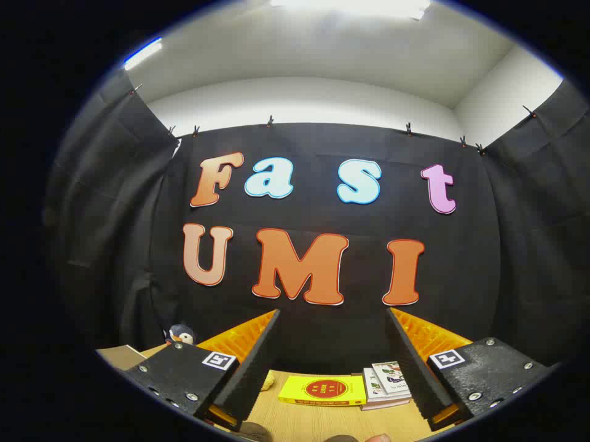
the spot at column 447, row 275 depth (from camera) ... 65.9 centimetres
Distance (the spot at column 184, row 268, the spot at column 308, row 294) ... 66.2 centimetres
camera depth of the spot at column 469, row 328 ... 53.9 centimetres
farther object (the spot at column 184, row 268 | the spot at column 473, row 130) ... The spot at column 473, row 130
